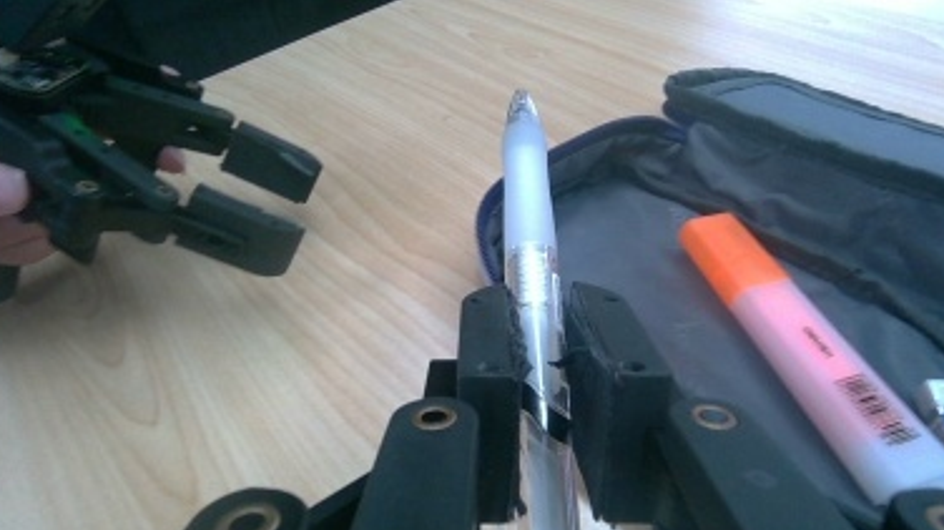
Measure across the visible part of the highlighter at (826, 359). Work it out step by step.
True size ≈ 2.4 cm
Edges: (791, 390), (846, 342)
Size in pixels = √((846 − 791)² + (390 − 342)²) = 73 px
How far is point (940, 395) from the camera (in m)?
0.164
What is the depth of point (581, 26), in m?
0.396
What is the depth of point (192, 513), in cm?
17.7
